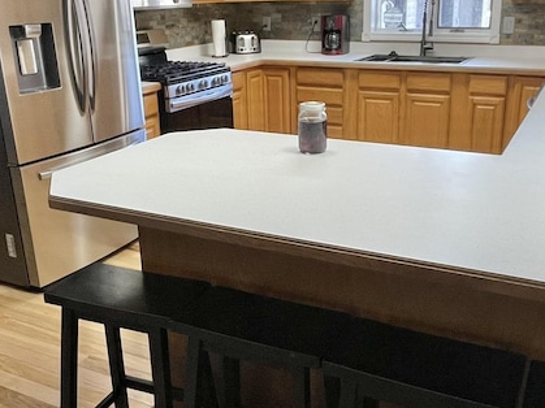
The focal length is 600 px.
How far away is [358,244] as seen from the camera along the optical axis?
1233mm

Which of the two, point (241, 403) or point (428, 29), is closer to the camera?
point (241, 403)

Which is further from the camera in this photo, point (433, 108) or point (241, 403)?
point (433, 108)

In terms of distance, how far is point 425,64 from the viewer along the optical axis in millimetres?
4136

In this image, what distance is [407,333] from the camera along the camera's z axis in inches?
54.9

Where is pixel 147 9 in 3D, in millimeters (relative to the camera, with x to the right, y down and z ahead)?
(-884, -1380, 4237)

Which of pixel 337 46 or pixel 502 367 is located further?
pixel 337 46

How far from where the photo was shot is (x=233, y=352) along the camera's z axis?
1435 millimetres

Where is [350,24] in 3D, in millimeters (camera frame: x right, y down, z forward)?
(648, -1494, 4907)

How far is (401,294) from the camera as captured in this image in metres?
1.51

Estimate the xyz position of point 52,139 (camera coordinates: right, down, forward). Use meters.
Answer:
(-1.04, -0.31, 2.86)

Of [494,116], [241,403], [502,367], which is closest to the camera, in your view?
[502,367]

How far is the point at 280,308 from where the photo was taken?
153cm

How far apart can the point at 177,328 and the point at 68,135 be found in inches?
68.5

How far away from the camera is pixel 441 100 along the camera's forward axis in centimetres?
414

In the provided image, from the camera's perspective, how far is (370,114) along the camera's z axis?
4.43 meters

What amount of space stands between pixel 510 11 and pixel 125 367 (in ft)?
12.1

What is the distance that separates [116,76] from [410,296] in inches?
85.8

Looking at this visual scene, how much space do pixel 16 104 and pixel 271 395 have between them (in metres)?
1.72

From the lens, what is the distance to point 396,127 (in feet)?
14.3

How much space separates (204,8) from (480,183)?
12.9 ft

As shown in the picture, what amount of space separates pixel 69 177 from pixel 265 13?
385 centimetres

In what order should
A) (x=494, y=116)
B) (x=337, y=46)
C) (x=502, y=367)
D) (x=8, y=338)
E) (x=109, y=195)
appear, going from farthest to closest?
1. (x=337, y=46)
2. (x=494, y=116)
3. (x=8, y=338)
4. (x=109, y=195)
5. (x=502, y=367)
